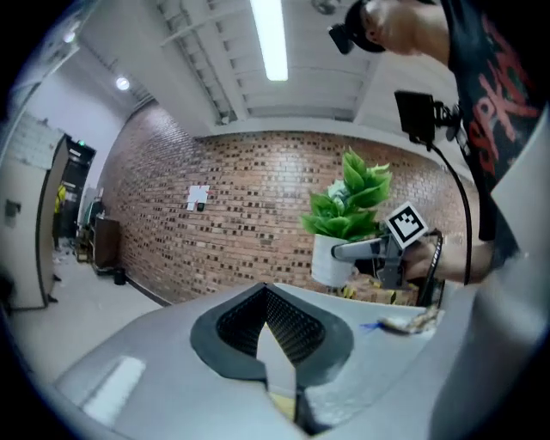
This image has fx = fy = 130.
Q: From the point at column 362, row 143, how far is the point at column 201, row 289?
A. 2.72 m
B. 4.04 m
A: A
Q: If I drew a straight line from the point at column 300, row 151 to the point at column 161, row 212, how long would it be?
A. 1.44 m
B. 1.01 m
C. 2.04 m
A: C
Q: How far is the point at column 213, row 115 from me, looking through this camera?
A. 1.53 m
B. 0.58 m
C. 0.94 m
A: A
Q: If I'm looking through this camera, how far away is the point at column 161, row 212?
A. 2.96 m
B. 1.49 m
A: B
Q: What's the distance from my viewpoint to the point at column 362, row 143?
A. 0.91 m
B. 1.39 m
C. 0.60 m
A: B
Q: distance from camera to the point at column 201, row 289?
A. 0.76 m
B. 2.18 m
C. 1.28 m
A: C
